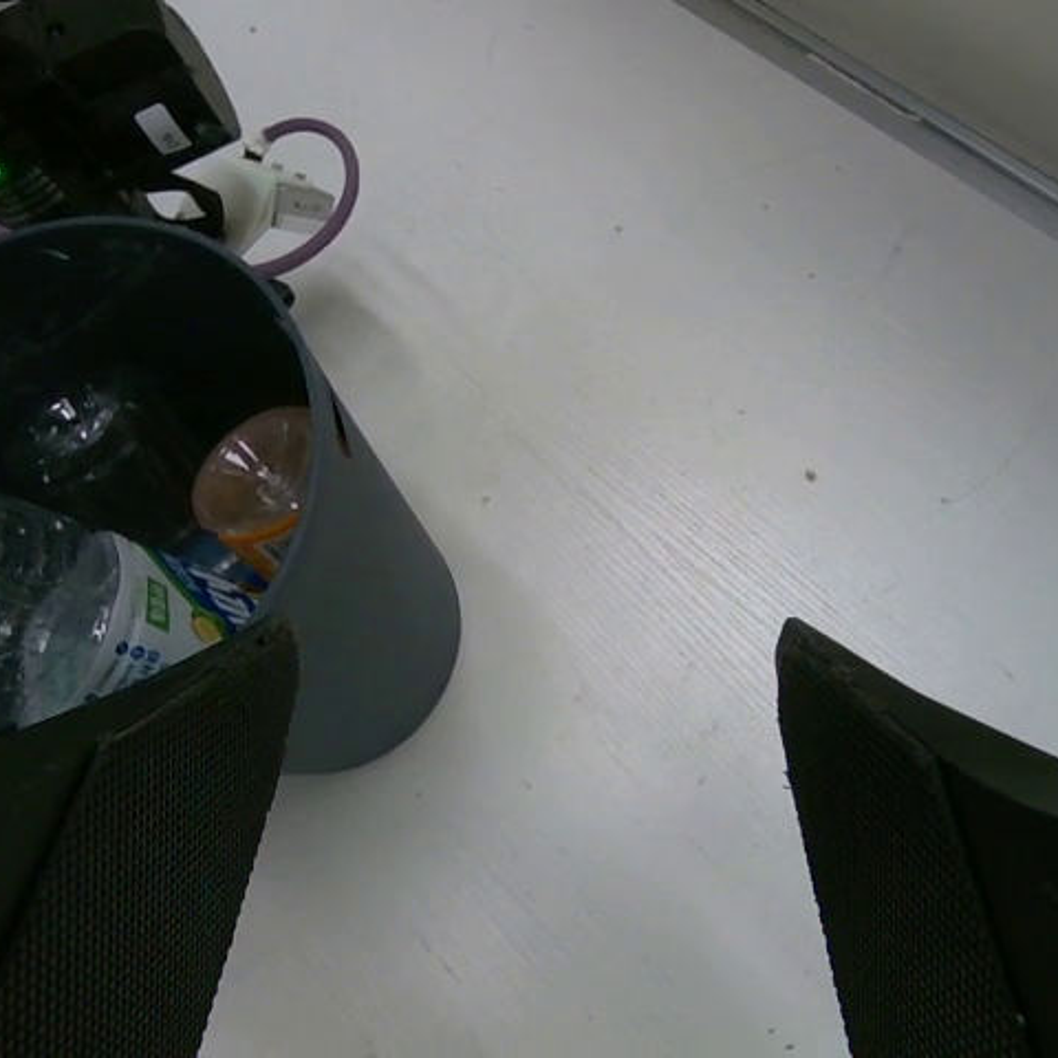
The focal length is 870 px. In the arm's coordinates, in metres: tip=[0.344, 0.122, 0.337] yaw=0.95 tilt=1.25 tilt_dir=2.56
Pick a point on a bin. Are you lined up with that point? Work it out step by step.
Bin: at (54, 303)
Spot straight below the gripper: (630, 790)
Gap right in the picture ≈ -0.208 m
Gap up in the picture ≈ 0.164 m
Picture right, in the arm's axes = (cos(yaw), sin(yaw)) = (cos(0.95), sin(0.95)) = (0.582, 0.813)
Picture up, in the arm's axes = (-sin(yaw), cos(yaw)) = (-0.813, 0.582)
Move = gap right × picture right + gap up × picture up = -0.208 × (0.582, 0.813) + 0.164 × (-0.813, 0.582) = (-0.254, -0.074) m
Goal = tip + move = (0.344, 0.122) + (-0.254, -0.074) = (0.090, 0.048) m
Distance to move = √((-0.254)² + (-0.074)²) = 0.265 m
Lined up (within 0.02 m)? 0.265 ≥ 0.02, so no
